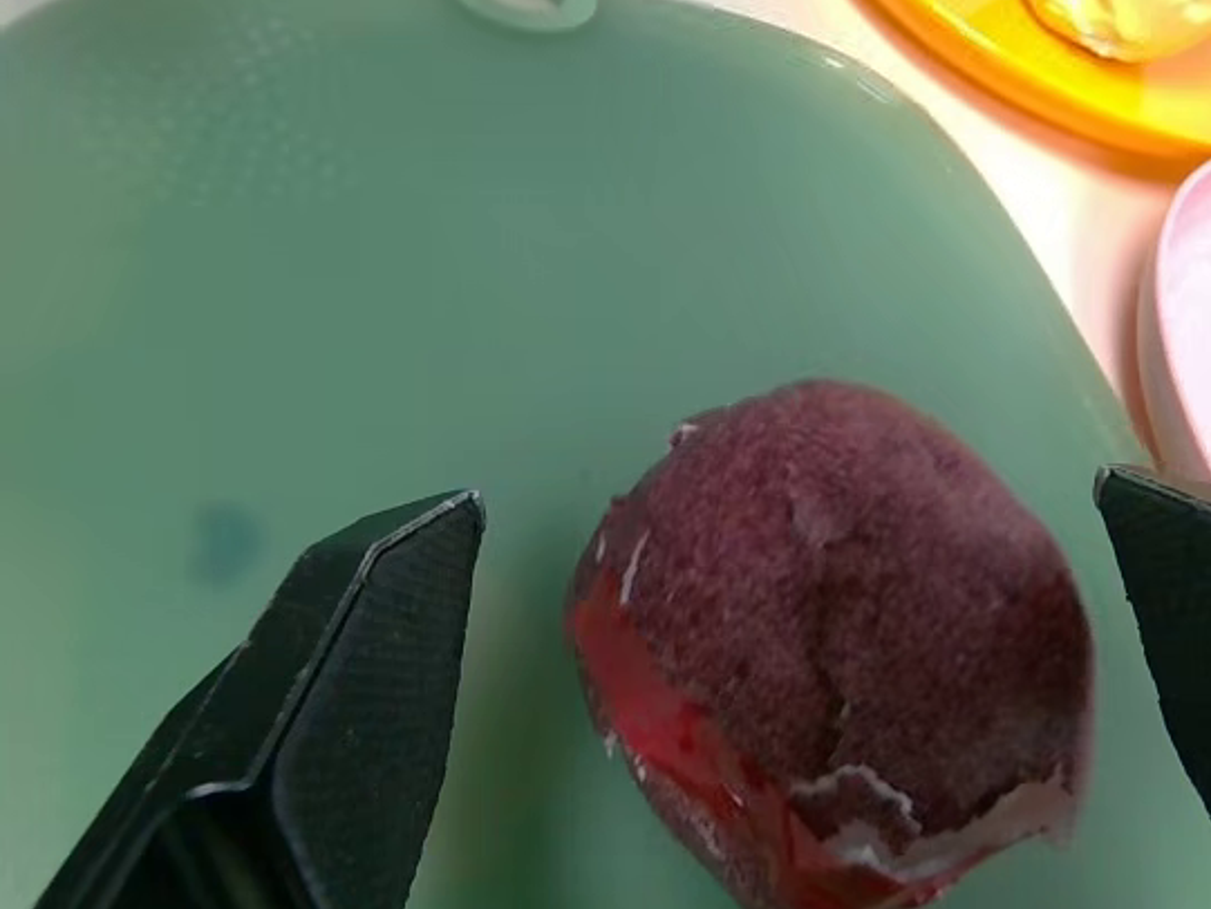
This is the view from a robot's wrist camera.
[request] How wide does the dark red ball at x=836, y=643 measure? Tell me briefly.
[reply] Maybe 5.5cm.
